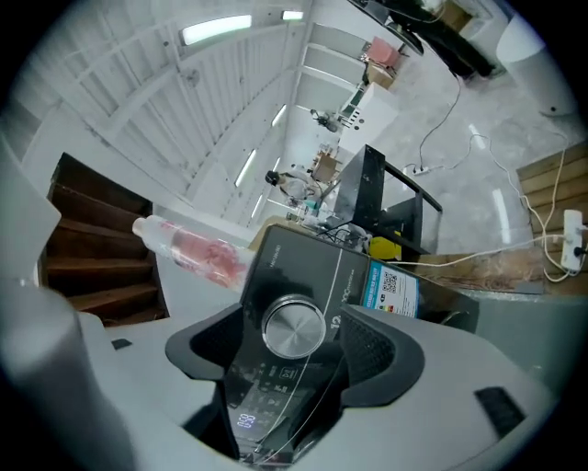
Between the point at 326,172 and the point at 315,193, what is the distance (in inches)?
115.41

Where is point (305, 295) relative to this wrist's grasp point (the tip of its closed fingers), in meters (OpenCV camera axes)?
(0.021, 0.010, 0.033)

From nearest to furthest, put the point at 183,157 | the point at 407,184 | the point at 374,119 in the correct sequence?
the point at 407,184, the point at 183,157, the point at 374,119

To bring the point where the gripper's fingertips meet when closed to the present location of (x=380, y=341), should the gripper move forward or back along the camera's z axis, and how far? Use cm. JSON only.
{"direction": "back", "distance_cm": 6.3}

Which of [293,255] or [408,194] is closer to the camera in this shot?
[293,255]

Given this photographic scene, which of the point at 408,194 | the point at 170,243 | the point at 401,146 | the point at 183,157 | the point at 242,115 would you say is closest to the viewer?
the point at 170,243

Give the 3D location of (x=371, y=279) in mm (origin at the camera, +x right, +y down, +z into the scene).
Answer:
(99, 54, 156)

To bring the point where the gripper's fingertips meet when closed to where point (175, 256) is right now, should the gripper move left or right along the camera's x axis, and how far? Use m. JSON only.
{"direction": "left", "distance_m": 0.138}

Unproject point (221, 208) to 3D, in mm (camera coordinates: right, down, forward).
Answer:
(-1890, -740, 3463)

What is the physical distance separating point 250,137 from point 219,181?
1514 mm

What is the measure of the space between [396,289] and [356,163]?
2.580 ft

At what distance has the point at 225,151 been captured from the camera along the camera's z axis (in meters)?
2.272

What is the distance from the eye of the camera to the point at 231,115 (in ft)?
6.805

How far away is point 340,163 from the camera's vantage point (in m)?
3.846

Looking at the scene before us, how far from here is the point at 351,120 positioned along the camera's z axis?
2.085 m

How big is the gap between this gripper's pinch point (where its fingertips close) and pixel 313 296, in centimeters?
4.9

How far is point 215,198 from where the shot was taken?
294.2 cm

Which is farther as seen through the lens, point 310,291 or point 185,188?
point 185,188

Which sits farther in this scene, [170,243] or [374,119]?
[374,119]

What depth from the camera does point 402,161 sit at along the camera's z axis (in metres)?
1.319

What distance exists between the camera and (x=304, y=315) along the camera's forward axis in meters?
0.120

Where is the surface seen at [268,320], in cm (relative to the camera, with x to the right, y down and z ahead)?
(-2.2, 7.8, 11.6)

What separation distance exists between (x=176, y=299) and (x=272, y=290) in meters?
1.760

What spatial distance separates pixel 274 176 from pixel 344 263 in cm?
151.4

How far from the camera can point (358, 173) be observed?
64.3cm

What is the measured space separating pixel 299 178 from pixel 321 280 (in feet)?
5.027

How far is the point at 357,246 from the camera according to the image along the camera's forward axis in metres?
1.030
